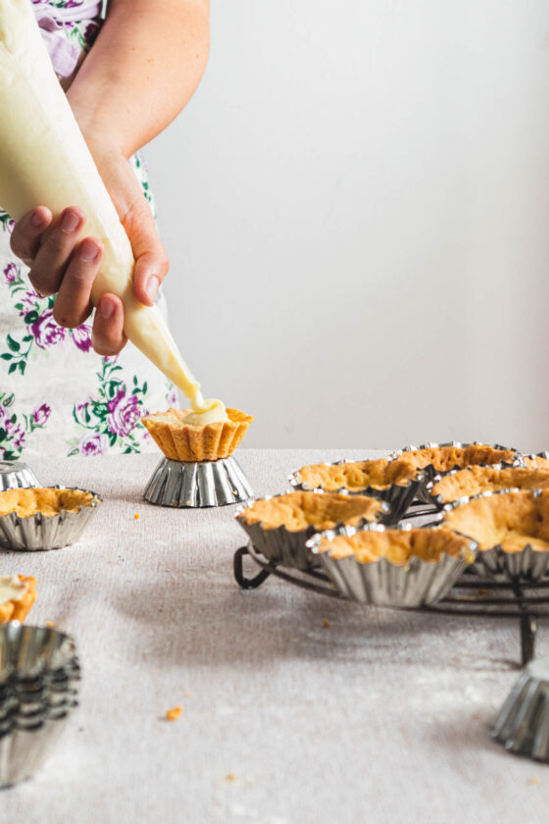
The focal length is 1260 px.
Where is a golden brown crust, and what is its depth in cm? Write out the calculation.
Position in the image: (397, 546)
Endpoints: (319, 546), (468, 544)
Size in the image = √((468 - 319)² + (546 - 544)²) = 149 px
Actual size ≈ 7.2 cm
Depth = focal length · actual size / size in the image = 1260 · 7.2 / 149 = 60.9 cm
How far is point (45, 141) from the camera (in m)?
0.735
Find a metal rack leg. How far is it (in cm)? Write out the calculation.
Position in the image: (527, 638)
Endpoints: (524, 666), (528, 615)
Size in the image = √((528 - 524)² + (666 - 615)²) = 51 px
Actual size ≈ 2.4 cm
Depth = focal length · actual size / size in the image = 1260 · 2.4 / 51 = 59.3 cm
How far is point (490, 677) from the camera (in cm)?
57.2
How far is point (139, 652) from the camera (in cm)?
60.2
